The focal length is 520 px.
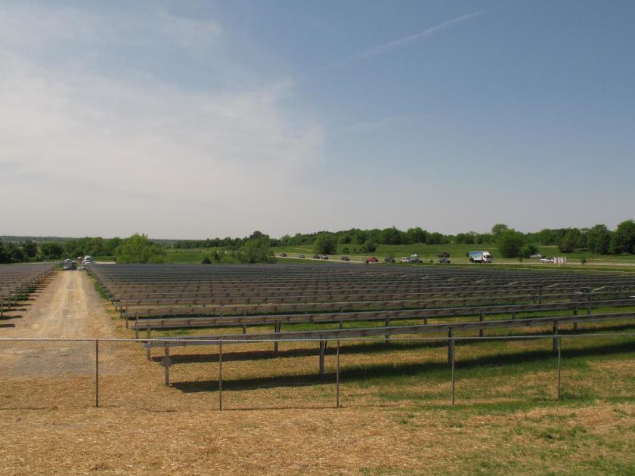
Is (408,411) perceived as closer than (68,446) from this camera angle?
No

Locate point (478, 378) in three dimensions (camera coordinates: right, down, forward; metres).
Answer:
(3.90, 3.42, 12.73)

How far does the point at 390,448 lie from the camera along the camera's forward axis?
7.60 meters

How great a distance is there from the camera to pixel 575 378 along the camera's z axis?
12.6 meters

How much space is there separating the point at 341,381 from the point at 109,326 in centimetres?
1255

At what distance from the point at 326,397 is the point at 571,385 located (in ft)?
18.8

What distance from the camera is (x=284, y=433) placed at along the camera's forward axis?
8.26 meters

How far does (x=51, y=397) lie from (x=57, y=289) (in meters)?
33.0

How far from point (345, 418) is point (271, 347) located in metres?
6.91

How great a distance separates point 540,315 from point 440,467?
18.7 m

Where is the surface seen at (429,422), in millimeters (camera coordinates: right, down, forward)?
(1882, 3124, 8884)

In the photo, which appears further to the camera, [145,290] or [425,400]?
[145,290]

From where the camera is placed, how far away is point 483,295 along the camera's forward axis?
26576 millimetres

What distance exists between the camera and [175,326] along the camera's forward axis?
16204 mm

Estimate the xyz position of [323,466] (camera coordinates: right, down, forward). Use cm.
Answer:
(7, 301, 691)

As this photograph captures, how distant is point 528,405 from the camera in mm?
10240

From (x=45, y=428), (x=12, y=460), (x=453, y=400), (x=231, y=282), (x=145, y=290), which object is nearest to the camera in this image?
(x=12, y=460)

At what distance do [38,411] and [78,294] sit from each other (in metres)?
28.1

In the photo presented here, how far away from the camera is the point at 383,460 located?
7140mm

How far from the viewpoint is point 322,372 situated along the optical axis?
41.0 ft

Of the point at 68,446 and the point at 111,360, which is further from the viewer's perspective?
the point at 111,360

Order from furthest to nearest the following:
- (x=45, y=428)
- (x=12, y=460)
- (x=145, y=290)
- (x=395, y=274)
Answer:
(x=395, y=274), (x=145, y=290), (x=45, y=428), (x=12, y=460)

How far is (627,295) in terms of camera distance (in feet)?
93.6
